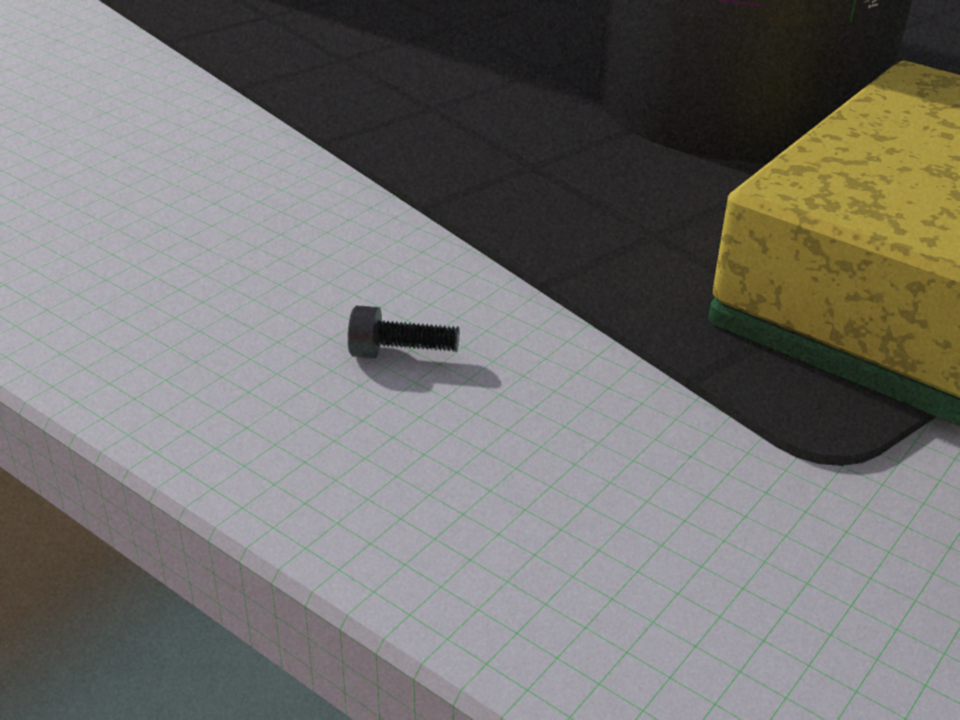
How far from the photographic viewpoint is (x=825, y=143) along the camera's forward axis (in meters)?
0.271

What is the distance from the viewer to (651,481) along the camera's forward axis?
233mm

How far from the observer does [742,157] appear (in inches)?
13.24

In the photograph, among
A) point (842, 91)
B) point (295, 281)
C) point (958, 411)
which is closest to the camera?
point (958, 411)

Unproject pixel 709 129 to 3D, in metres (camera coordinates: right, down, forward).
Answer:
(0.064, -0.064, 0.334)

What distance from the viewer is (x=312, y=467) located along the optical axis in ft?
0.770

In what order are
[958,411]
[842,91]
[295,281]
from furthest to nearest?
[842,91], [295,281], [958,411]

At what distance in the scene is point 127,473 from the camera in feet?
0.764

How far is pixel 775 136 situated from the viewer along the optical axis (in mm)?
332

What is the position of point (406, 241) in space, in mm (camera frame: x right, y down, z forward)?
(-19, -30, 304)

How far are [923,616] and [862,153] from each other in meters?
0.109

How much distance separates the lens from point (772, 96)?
325 millimetres

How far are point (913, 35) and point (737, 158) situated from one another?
126 mm

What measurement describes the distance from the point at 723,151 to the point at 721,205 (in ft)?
0.088

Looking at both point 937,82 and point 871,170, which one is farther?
point 937,82

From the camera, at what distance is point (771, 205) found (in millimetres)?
248

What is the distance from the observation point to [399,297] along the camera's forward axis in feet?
0.930

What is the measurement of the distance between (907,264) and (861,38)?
0.112 metres

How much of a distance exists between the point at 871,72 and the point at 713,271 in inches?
3.45

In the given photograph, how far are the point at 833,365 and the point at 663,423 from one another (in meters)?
0.040

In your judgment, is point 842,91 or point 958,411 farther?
point 842,91

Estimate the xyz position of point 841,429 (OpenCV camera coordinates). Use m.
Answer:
(0.074, 0.014, 0.243)

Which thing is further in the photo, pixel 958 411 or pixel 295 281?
pixel 295 281
